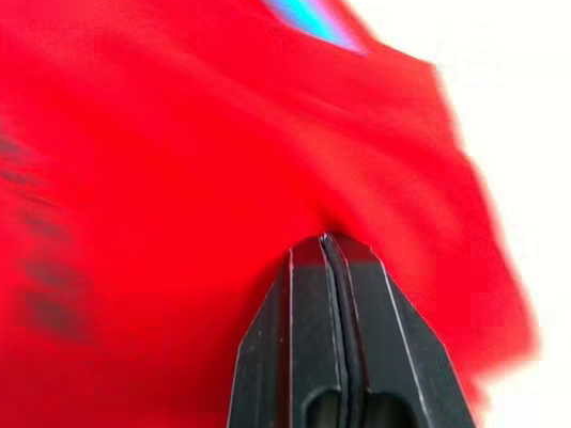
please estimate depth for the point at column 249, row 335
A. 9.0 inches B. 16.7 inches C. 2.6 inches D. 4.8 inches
C

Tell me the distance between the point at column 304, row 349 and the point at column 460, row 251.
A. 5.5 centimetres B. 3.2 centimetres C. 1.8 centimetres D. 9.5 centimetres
A

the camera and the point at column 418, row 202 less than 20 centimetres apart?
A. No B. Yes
B

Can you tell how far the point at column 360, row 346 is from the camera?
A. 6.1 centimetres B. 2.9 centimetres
A

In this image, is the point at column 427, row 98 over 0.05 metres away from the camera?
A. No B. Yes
B

